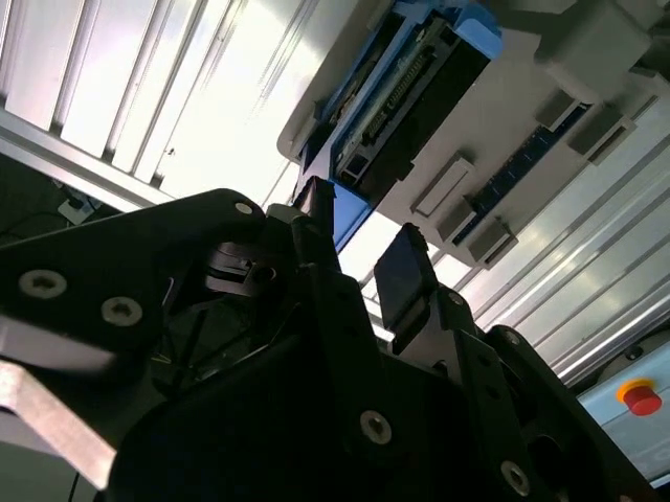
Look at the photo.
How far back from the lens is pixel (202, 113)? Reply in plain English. 30.7 cm, roughly.
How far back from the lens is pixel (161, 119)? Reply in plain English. 30.9 cm, roughly.
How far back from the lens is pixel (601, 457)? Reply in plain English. 8.8 cm, roughly.
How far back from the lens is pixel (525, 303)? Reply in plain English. 40.2 cm, roughly.
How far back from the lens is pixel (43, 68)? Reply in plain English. 28.9 cm, roughly.
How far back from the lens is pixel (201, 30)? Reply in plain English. 27.7 cm, roughly.
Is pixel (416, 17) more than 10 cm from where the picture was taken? yes
